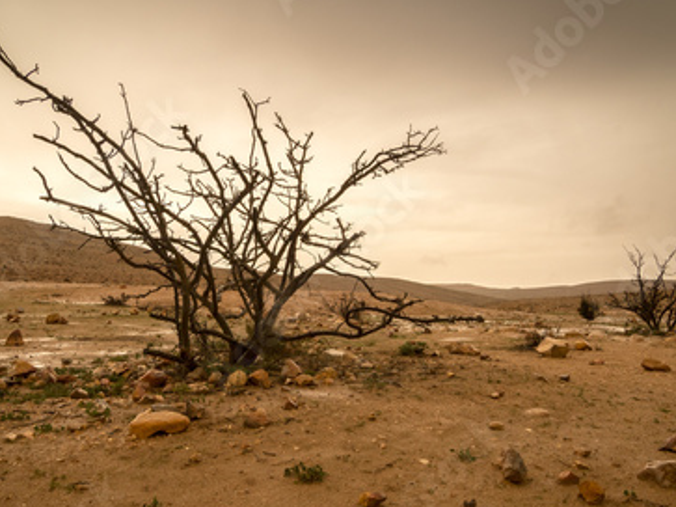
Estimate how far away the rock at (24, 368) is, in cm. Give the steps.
Opposite edges: (9, 369), (37, 369)
Actual size ~ 37.2 cm
Apparent size = 37 - 9 = 28 px
Focal length ~ 440 px
Distance from the camera = focal length * actual size / apparent size = 440 * 37.2 / 28 = 584.6 cm
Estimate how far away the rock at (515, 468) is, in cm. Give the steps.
Opposite edges: (513, 448), (513, 484)
Actual size ~ 26.2 cm
Apparent size = 484 - 448 = 36 px
Distance from the camera = focal length * actual size / apparent size = 440 * 26.2 / 36 = 320.2 cm
